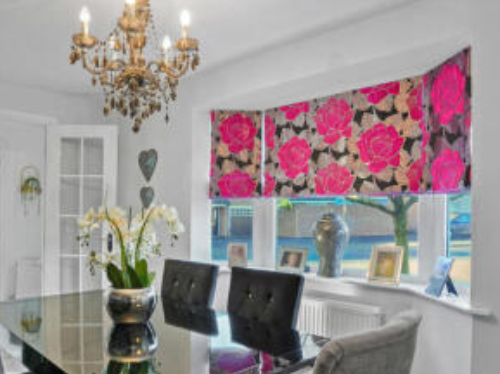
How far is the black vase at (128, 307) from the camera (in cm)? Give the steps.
Opposite edges: (106, 305), (155, 305)
Physical size ≈ 22.3 cm
Apparent size = 155 - 106 = 49 px
Focal length ≈ 390 px
Depth = focal length × physical size / apparent size = 390 × 22.3 / 49 = 177.5 cm
